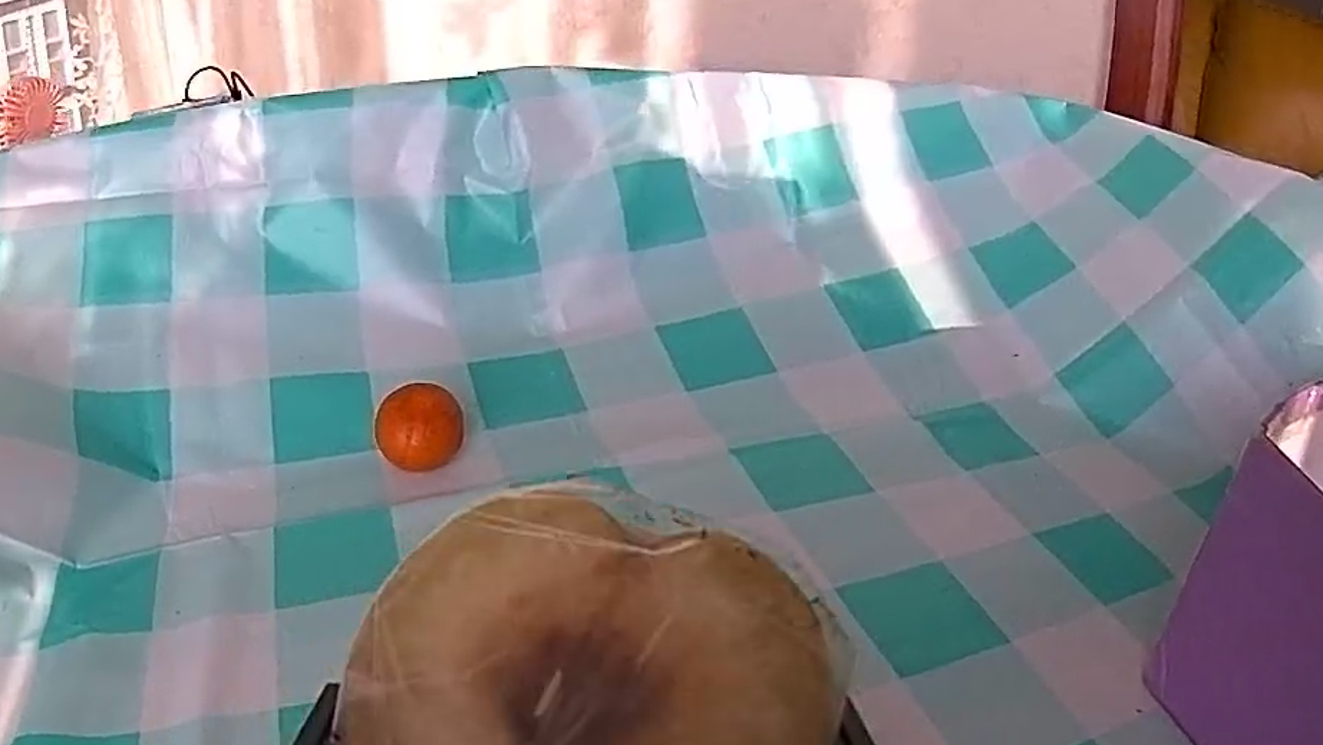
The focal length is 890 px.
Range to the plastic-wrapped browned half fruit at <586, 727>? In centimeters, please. 9.7 cm
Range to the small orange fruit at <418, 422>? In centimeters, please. 41.5 cm
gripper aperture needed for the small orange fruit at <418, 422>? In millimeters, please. 42 mm
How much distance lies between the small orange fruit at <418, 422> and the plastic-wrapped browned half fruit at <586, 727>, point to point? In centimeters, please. 33.3 cm
